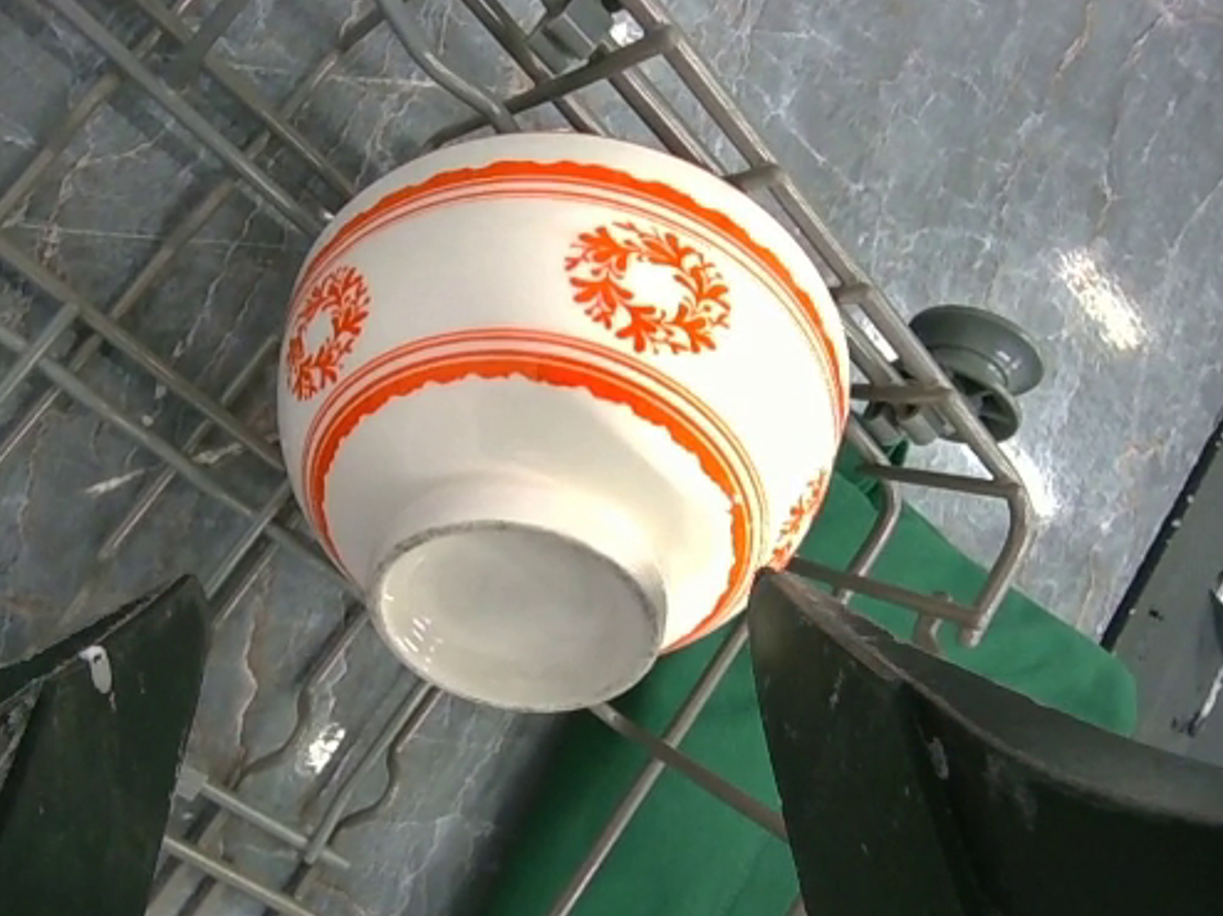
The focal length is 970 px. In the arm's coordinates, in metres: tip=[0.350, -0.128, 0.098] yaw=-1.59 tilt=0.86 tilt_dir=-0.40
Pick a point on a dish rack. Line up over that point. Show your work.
Dish rack: at (53, 229)
Spot straight below the gripper: (463, 593)
Gap right in the picture ~ -0.058 m
Gap up in the picture ~ 0.065 m
Picture right, in the arm's axes = (cos(yaw), sin(yaw)) = (cos(-1.59), sin(-1.59)) = (-0.019, -1.000)
Picture up, in the arm's axes = (-sin(yaw), cos(yaw)) = (1.000, -0.019)
Move = gap right * picture right + gap up * picture up = -0.058 * (-0.019, -1.000) + 0.065 * (1.000, -0.019) = (0.066, 0.057) m
New position = tip + move = (0.350, -0.128) + (0.066, 0.057) = (0.416, -0.071) m
Distance to move = sqrt(0.066**2 + 0.057**2) = 0.087 m
Lined up already (within 0.02 m)? 0.087 >= 0.02, so no
